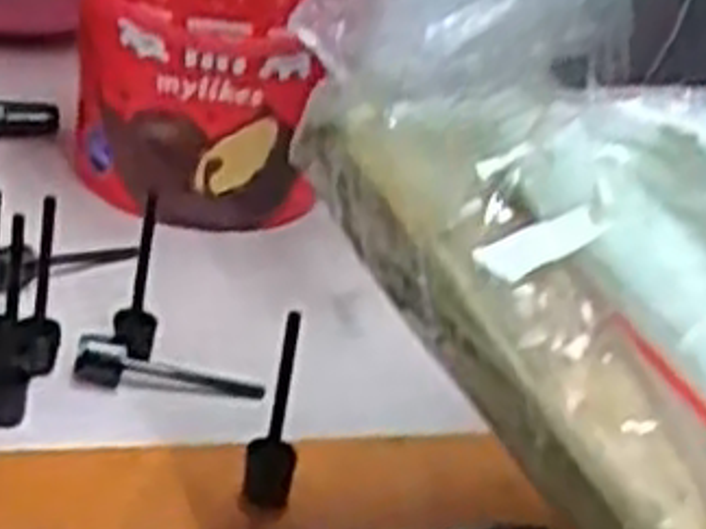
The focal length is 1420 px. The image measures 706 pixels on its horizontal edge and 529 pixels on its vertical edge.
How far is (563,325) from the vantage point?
0.910ft

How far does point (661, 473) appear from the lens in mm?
241

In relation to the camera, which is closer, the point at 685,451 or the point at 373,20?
the point at 685,451

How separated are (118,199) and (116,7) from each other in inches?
3.13

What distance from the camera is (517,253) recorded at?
0.294 meters

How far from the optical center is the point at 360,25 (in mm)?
501

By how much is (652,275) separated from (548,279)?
0.069 feet

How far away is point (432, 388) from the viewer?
1.748 feet

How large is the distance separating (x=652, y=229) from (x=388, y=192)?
0.212 ft

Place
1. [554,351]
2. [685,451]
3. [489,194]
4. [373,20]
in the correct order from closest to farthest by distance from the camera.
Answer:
[685,451] < [554,351] < [489,194] < [373,20]

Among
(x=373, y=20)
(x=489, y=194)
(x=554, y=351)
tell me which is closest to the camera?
(x=554, y=351)

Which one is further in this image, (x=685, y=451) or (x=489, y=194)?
(x=489, y=194)

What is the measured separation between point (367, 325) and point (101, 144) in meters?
0.129

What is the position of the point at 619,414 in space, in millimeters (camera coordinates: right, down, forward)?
(46, 26, 255)

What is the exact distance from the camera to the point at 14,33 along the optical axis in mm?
668

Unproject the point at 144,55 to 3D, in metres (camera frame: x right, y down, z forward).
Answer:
(-0.078, -0.079, 0.530)

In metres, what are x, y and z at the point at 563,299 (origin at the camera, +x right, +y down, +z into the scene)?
(0.040, 0.007, 0.282)

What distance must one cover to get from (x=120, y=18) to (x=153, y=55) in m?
0.018

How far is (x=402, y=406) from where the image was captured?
0.519 m

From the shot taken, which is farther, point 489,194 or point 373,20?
point 373,20

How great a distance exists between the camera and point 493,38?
54.1 cm

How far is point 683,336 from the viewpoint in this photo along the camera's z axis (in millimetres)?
258

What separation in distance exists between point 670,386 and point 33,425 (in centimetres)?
24.2
